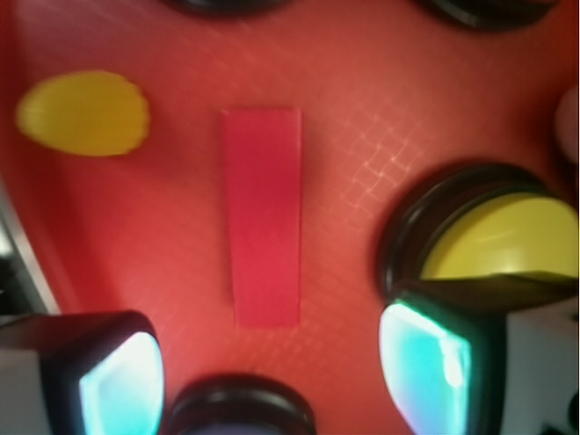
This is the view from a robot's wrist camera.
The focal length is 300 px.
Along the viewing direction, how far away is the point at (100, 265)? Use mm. 135mm
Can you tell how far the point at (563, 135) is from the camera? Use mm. 108mm
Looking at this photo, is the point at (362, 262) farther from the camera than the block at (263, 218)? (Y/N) Y
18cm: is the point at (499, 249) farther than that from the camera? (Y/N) N
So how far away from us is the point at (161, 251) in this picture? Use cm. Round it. 13cm
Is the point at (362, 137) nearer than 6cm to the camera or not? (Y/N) N
